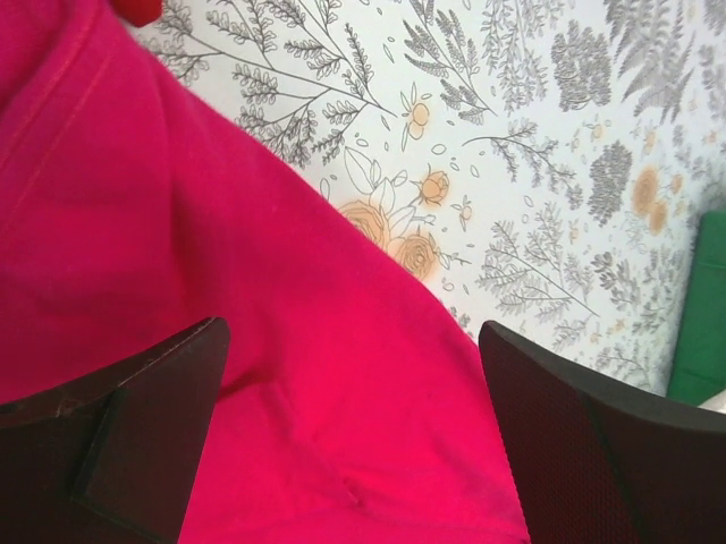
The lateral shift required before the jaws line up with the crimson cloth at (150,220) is 65 millimeters to the left.
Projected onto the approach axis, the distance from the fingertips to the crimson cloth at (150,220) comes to 24 millimeters.
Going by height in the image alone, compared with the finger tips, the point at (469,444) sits lower.
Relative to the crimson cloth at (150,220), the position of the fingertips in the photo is lower.
